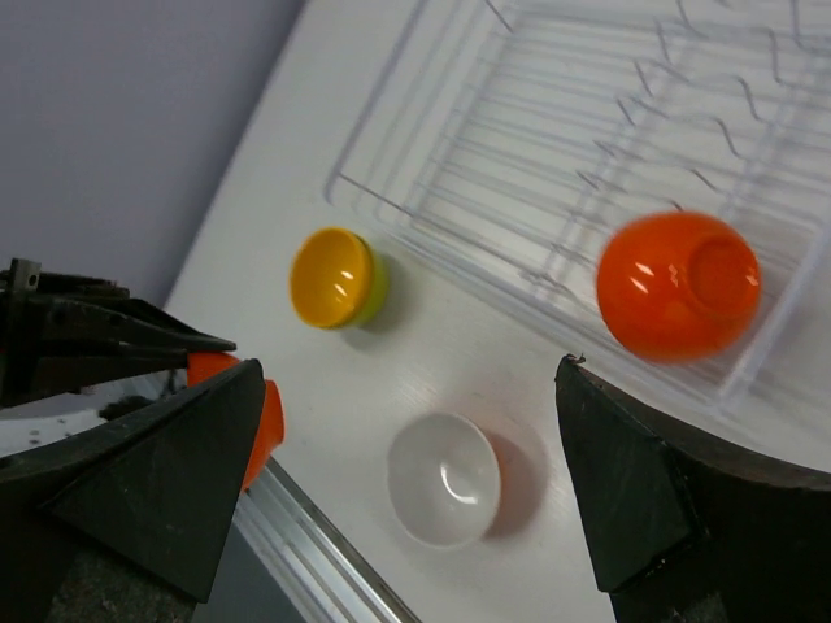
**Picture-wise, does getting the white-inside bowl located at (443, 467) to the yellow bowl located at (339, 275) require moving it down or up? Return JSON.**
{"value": "up"}

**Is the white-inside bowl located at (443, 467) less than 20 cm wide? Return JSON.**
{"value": true}

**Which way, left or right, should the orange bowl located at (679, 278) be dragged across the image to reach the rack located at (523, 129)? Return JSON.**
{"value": "left"}

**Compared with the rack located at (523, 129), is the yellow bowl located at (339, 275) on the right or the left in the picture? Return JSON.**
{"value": "left"}

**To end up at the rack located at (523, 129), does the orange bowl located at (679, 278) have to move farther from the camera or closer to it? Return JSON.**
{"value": "farther"}

